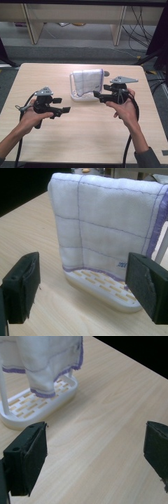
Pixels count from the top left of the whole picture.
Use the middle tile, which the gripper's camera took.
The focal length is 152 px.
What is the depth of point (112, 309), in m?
0.26
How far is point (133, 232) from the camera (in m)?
0.16
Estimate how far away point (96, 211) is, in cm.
17.2
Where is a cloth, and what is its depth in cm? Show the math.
Position in the image: (106, 220)
Opposite edges: (56, 222), (159, 234)
Apparent size = √((159 − 56)² + (234 − 222)²) = 104 px
Physical size ≈ 12.5 cm
Depth = focal length × physical size ÷ apparent size = 152 × 12.5 ÷ 104 = 18.3 cm
